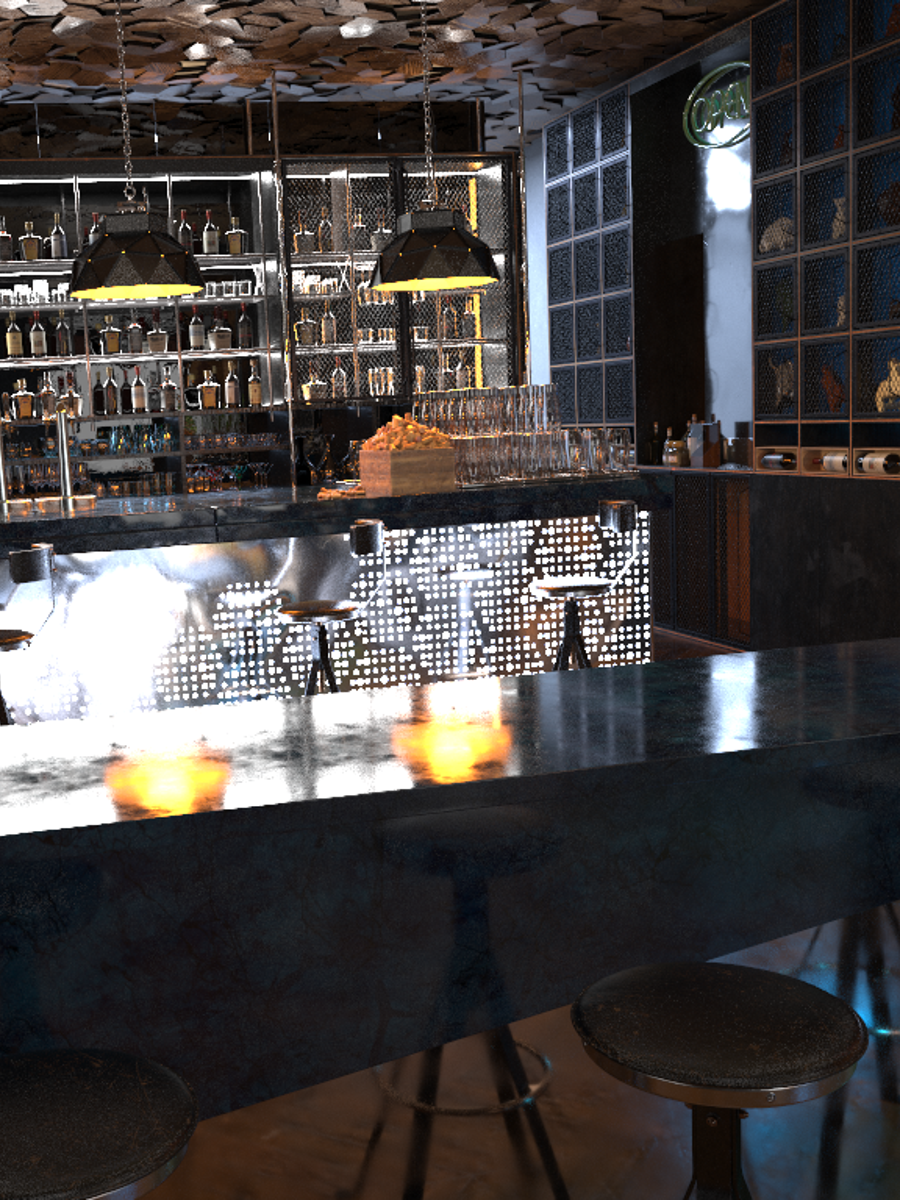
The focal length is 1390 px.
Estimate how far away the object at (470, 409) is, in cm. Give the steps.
Endpoints: (470, 387), (472, 436)
Real size ≈ 21.0 cm
Size in the image = √((472 - 470)² + (436 - 387)²) = 49 px
Distance = focal length × real size / size in the image = 1390 × 21.0 / 49 = 595.7 cm
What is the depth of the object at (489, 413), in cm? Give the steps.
Endpoints: (491, 386), (491, 434)
Real size ≈ 20.7 cm
Size in the image = 434 - 386 = 48 px
Distance = focal length × real size / size in the image = 1390 × 20.7 / 48 = 599.4 cm
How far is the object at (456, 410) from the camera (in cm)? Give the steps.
Endpoints: (457, 388), (454, 438)
Real size ≈ 22.2 cm
Size in the image = √((457 - 454)² + (438 - 388)²) = 50 px
Distance = focal length × real size / size in the image = 1390 × 22.2 / 50 = 617.2 cm
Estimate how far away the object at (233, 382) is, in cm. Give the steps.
Endpoints: (229, 361), (233, 409)
Real size ≈ 30.3 cm
Size in the image = √((233 - 229)² + (409 - 361)²) = 48 px
Distance = focal length × real size / size in the image = 1390 × 30.3 / 48 = 877.4 cm
